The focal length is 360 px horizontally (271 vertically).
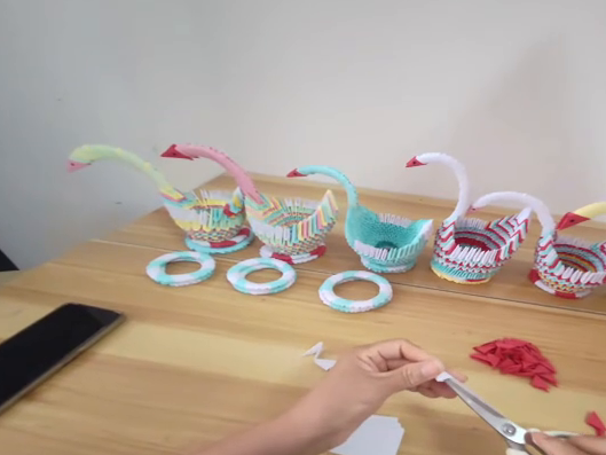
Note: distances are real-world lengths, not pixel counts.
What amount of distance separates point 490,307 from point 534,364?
13.6cm

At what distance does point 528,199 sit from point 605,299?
0.952 feet

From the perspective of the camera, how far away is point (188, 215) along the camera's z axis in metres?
0.572

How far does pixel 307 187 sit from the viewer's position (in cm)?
62.2

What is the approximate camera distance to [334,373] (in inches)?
10.28

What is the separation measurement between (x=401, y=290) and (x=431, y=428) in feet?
0.857

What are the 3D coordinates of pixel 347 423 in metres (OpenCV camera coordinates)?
(0.029, 0.182, 0.233)

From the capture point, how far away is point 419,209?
830mm

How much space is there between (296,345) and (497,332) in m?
0.254

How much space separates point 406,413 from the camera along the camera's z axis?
30.1cm

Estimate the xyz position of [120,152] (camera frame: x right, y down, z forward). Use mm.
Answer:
(-232, -127, 589)

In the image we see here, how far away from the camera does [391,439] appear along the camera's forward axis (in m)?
0.275

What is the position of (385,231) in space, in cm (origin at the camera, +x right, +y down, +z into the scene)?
(13.2, 0.8, 56.7)

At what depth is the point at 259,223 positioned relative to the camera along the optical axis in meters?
0.555

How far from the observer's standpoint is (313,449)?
0.771ft

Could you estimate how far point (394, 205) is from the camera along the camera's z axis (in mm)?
841
